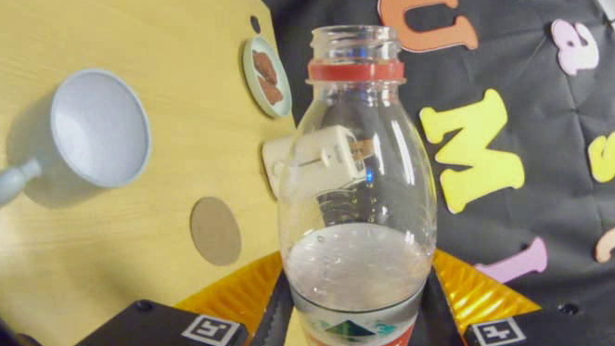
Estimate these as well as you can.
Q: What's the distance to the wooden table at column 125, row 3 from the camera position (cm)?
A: I'd say 29.8 cm.
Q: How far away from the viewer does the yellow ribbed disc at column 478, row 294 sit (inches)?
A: Somewhere near 3.6 in.
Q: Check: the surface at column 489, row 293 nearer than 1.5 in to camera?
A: no
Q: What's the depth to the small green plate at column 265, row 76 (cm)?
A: It's about 61.2 cm away.
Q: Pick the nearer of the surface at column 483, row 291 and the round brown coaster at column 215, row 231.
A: It looks like the surface at column 483, row 291 is nearer.
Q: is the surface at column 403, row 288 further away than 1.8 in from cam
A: yes
